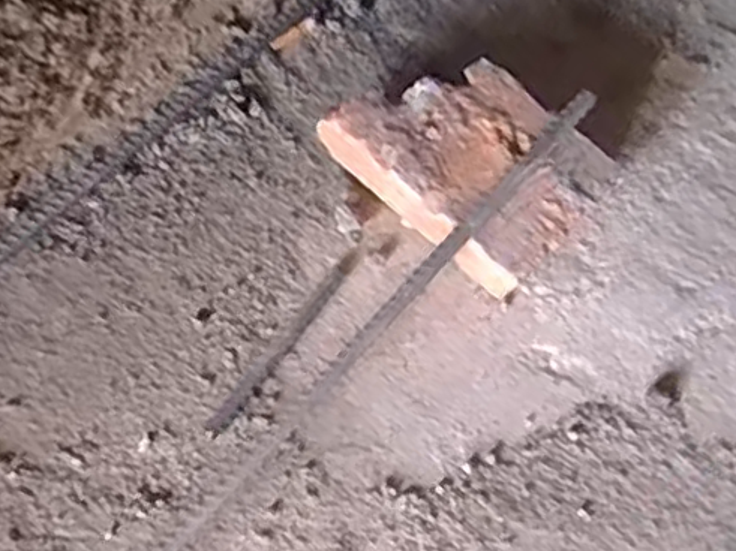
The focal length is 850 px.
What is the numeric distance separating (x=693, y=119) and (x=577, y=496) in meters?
0.272

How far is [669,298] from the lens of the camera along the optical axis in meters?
0.520

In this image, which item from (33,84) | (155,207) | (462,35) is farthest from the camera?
(462,35)

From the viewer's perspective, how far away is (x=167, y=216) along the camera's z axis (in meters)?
0.522

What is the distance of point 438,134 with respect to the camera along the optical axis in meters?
0.495

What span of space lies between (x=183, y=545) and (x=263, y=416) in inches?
3.16

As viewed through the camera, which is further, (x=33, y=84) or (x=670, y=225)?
(x=670, y=225)

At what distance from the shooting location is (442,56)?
1.915 ft

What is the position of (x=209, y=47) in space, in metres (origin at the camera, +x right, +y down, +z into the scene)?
(-0.106, -0.152, 0.564)

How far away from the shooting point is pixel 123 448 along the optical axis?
0.469m

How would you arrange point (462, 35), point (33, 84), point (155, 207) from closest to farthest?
point (33, 84)
point (155, 207)
point (462, 35)

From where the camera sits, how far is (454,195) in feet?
1.578

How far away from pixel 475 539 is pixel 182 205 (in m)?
0.263

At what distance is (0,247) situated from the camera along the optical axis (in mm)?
505

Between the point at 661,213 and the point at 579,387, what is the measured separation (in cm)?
12.9

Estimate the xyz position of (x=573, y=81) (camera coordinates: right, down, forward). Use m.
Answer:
(0.142, -0.134, 0.588)

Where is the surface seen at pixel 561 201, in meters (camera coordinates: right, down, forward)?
(0.110, -0.042, 0.484)

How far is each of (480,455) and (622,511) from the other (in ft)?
0.273

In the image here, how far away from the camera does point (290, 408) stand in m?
0.485

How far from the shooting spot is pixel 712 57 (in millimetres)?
599

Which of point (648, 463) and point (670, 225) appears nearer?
point (648, 463)

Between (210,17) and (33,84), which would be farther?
(210,17)

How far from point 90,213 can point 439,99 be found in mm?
223
